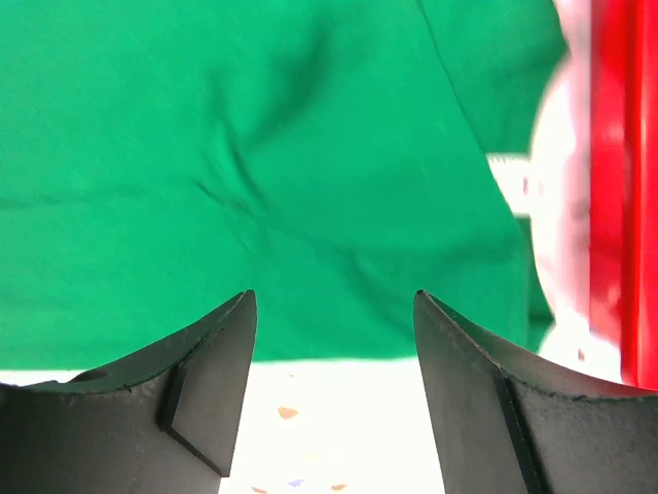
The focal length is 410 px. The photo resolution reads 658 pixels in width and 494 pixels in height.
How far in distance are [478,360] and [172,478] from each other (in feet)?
0.214

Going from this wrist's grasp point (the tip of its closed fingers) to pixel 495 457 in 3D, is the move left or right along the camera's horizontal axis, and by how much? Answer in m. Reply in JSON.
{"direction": "right", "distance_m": 0.031}

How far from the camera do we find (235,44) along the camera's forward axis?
0.823 feet

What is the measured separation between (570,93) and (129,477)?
28.1cm

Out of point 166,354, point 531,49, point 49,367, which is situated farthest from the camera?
point 49,367

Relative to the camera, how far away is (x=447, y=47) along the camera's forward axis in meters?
0.242

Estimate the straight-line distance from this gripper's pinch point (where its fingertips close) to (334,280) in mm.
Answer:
120

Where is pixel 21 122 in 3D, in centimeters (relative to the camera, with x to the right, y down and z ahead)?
(-21.3, -8.8, 26.9)

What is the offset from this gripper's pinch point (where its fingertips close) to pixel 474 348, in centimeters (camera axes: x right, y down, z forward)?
(3.3, 0.4, -5.7)

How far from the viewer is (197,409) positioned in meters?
0.088

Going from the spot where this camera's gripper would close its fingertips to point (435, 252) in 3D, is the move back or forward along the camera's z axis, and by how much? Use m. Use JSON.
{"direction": "forward", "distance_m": 0.111}

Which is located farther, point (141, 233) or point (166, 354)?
point (141, 233)

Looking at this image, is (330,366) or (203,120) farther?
(330,366)

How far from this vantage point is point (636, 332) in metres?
0.196

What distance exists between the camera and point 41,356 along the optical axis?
295 mm

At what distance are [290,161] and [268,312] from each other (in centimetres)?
10.2

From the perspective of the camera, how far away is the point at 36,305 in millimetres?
289

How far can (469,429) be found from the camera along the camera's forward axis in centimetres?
8.8

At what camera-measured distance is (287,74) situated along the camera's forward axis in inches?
9.89

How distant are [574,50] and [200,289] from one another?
27.8 centimetres

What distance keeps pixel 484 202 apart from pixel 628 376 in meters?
0.120

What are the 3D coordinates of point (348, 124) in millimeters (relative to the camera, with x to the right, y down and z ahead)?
(7, -81, 253)

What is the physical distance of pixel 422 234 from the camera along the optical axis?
259 millimetres

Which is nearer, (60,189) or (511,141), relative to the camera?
(511,141)

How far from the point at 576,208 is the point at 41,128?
354mm

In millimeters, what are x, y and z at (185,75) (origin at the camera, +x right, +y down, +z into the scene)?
(-97, -113, 256)

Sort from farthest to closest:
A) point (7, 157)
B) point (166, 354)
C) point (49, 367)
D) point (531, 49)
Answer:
point (49, 367)
point (7, 157)
point (531, 49)
point (166, 354)
